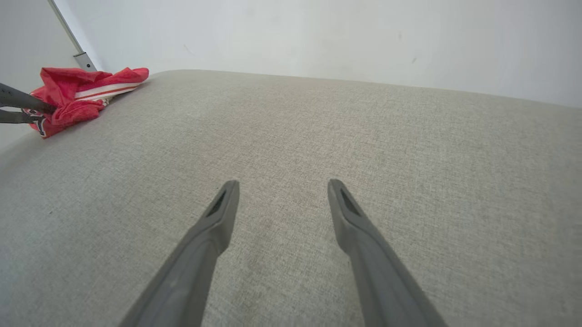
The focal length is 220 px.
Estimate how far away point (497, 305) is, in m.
0.093
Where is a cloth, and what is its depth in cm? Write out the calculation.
Position in the image: (77, 90)
Edges: (76, 68), (96, 117)
Size in pixels = sqrt((96 - 76)**2 + (117 - 68)**2) = 53 px
True size ~ 7.3 cm
Distance = focal length * true size / size in pixels = 220 * 7.3 / 53 = 30.3 cm
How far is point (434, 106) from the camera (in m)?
0.223
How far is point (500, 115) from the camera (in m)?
0.204
